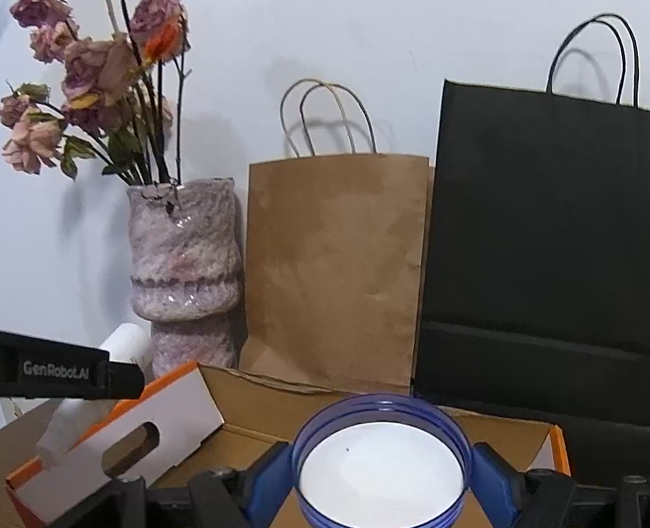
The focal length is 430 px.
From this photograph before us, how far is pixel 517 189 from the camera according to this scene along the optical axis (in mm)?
303

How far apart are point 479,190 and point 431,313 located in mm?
106

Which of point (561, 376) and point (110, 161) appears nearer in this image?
point (561, 376)

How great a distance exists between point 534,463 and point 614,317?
5.16 inches

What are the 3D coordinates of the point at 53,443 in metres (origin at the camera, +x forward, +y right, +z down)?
(0.166, -0.135, 0.077)

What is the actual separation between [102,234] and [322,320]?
441 mm

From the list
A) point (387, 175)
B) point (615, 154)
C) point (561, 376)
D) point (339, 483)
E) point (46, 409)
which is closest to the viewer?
point (339, 483)

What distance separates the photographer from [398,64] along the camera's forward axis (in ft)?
1.392

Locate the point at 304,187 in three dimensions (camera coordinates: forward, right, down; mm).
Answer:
(433, -21, -77)

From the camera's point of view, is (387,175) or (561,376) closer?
(561,376)

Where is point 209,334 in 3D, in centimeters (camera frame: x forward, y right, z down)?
(47.4, -13.1, 7.5)

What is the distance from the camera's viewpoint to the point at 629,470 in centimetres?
27.3

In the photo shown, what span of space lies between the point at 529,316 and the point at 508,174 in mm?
112

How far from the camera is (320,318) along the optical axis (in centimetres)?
42.0

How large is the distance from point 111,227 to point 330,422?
0.603 m

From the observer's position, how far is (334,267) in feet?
1.351

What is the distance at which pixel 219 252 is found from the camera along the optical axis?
455 mm

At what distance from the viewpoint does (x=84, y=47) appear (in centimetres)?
31.6

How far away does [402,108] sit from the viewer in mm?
431

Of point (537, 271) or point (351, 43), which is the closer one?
point (537, 271)

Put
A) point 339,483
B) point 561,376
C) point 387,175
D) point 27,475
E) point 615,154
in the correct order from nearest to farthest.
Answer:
point 339,483
point 27,475
point 615,154
point 561,376
point 387,175

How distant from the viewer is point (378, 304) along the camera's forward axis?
393 millimetres

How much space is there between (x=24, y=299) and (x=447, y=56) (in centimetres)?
91.8
